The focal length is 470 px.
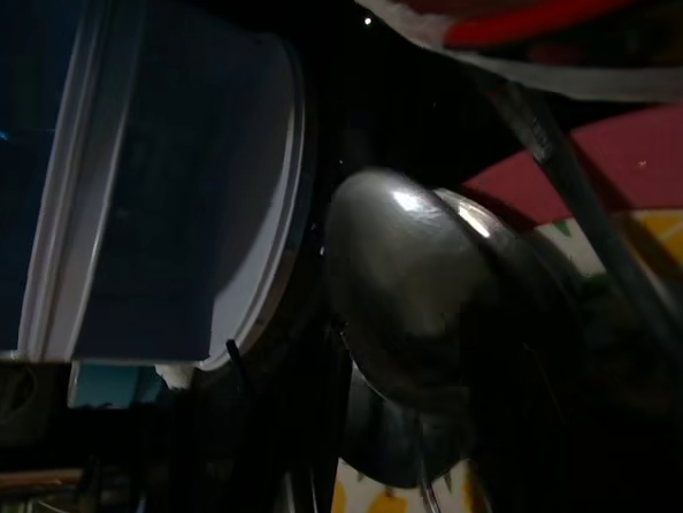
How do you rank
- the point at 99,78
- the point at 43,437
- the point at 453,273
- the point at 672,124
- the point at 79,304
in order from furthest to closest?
1. the point at 43,437
2. the point at 79,304
3. the point at 99,78
4. the point at 453,273
5. the point at 672,124

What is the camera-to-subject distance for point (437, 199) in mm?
120

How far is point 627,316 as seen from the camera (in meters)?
0.092

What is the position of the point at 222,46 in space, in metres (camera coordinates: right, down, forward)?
(-0.071, -0.125, 0.278)

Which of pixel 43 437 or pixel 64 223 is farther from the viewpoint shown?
pixel 43 437

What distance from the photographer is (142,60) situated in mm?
214

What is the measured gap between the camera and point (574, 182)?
10.1 cm

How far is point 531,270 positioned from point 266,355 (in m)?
0.205

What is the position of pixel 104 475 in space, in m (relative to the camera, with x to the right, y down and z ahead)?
(-0.257, 0.237, 0.508)

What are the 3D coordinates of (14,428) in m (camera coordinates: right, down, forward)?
(-0.353, 0.186, 0.510)

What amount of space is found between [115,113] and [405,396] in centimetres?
16.8

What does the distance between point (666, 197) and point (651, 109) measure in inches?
0.67

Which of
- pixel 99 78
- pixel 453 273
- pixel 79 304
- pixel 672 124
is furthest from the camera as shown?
pixel 79 304

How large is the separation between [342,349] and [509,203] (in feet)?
0.182

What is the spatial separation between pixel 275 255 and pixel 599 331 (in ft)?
0.572

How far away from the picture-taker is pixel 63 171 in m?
0.191

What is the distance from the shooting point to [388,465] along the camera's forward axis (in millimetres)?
140

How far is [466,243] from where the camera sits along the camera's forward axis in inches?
4.43

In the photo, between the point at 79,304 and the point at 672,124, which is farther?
the point at 79,304

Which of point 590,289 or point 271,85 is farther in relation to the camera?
point 271,85

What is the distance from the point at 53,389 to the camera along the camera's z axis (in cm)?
53.0

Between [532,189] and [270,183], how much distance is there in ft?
0.543

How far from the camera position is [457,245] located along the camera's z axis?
0.374 feet
